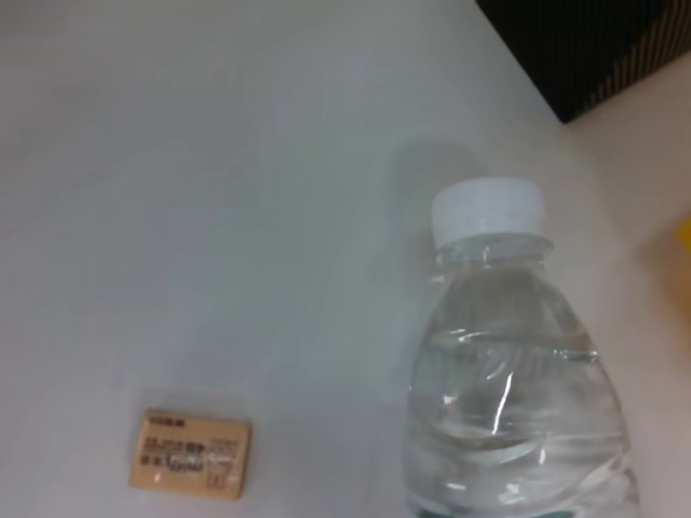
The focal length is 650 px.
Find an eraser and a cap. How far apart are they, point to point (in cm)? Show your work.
Eraser: pixel (188, 453), depth ≈ 19.0 cm
Cap: pixel (481, 205), depth ≈ 18.7 cm
Gap across the image ≈ 11.0 cm
Depth gap = 19.0 - 18.7 = 0.3 cm
Total distance = sqrt(gap across the image^2 + depth gap^2) = sqrt(11.0^2 + 0.3^2) = 11.0 cm
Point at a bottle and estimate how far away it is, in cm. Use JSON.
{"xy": [516, 431], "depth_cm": 17.5}
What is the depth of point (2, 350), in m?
0.203
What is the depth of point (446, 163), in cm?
22.4
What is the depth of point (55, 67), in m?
0.224
